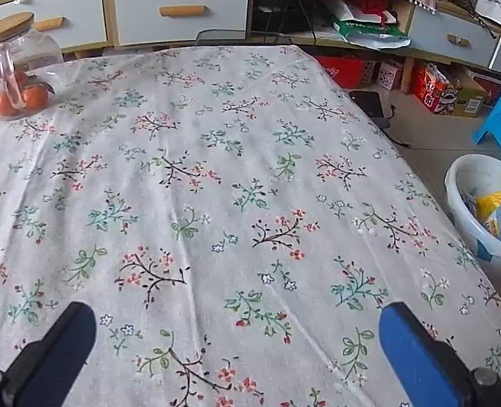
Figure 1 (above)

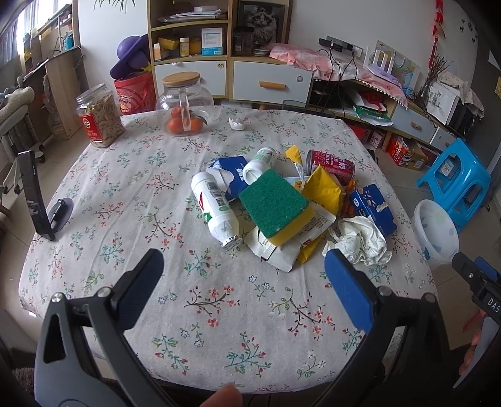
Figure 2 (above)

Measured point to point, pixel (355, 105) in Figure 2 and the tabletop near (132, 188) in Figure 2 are 112.0 centimeters apart.
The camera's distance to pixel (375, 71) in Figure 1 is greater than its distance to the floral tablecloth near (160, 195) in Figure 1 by 89.9 centimeters.
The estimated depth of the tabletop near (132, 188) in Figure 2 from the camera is 29.6 centimeters.
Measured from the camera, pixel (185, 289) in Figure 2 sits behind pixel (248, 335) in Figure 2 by 2.9 centimeters.
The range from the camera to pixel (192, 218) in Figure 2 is 26.4 centimeters.
